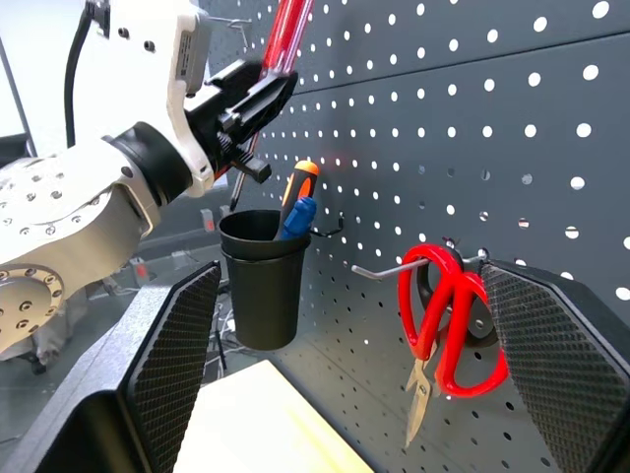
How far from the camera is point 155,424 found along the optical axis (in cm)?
6.6

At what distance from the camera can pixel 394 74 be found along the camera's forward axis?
0.254 m

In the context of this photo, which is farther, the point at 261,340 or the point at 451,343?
the point at 261,340

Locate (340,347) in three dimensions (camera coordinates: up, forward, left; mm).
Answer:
(-120, 421, -33)

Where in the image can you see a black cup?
(261,281)

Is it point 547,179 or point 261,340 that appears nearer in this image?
point 547,179

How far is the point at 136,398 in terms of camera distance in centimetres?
6.1

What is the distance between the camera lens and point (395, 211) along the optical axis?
28.2 cm

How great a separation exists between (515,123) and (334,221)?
0.192m

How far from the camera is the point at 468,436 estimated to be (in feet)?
0.902

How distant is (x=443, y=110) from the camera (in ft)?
0.738

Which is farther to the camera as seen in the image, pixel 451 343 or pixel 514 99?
pixel 451 343

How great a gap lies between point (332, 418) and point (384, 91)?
0.402 meters

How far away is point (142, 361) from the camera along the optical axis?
6.4 centimetres

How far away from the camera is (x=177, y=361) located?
0.075 meters

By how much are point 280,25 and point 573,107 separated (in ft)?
0.599

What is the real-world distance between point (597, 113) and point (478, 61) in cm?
6.4

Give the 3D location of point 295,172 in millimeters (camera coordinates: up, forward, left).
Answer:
(58, 352, 12)
